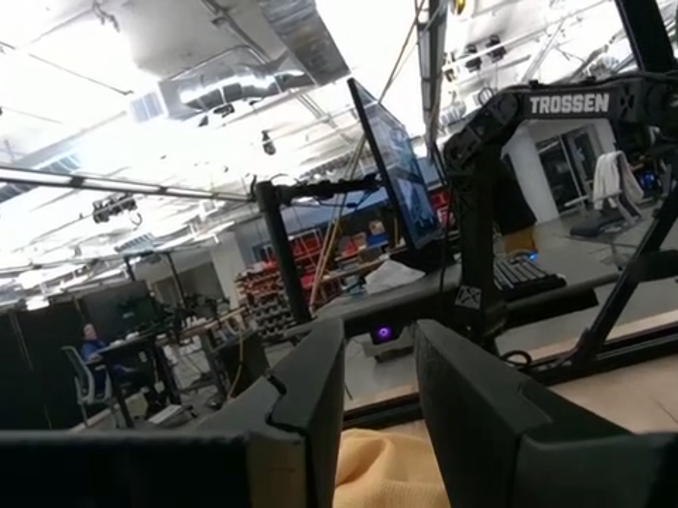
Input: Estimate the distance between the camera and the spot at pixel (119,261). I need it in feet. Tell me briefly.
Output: I'd estimate 17.6 feet.
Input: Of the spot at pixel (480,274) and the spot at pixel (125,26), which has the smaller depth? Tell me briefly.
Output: the spot at pixel (480,274)
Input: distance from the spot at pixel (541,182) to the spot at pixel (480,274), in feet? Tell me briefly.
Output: Straight line: 14.8 feet.
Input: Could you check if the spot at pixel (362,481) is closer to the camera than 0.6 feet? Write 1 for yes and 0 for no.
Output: 0
